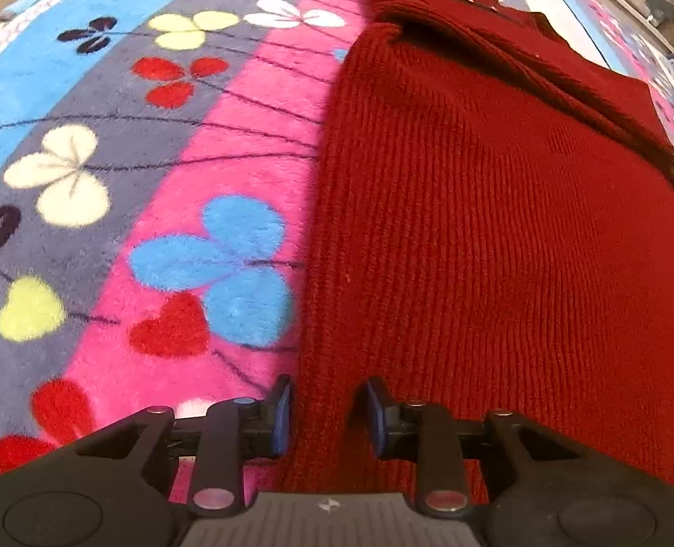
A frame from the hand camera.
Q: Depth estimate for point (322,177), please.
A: 203 millimeters
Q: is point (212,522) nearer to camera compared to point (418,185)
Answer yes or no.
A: yes
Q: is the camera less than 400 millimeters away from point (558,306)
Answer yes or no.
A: yes
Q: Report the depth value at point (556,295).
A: 215 millimeters
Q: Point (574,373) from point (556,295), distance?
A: 49 millimeters
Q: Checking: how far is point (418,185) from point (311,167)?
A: 61 millimeters
